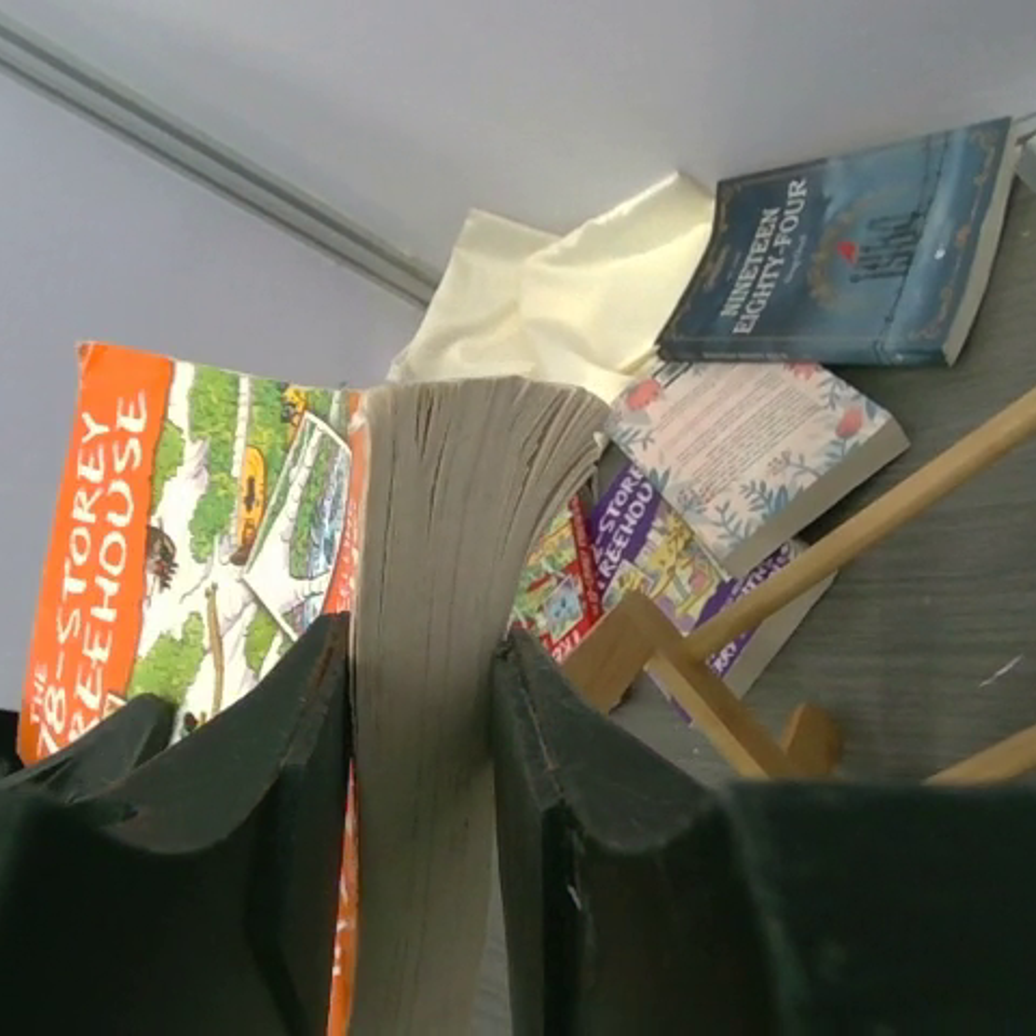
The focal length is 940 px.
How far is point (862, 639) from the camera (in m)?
0.53
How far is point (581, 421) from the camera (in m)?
0.13
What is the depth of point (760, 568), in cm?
56.8
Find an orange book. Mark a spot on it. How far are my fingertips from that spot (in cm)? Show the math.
Where the fingertips would meet: at (423, 643), depth ~ 14.9 cm
Orange book: at (201, 551), depth ~ 21.6 cm
Ahead = object depth - fingertip depth = 21.6 - 14.9 = 6.7 cm
Right of the fingertips ~ -5.3 cm
Down from the fingertips ~ -1.3 cm
Straight-line distance = sqrt(ahead**2 + right**2 + down**2) = sqrt(6.7**2 + (-5.3)**2 + (-1.3)**2) = 8.6 cm
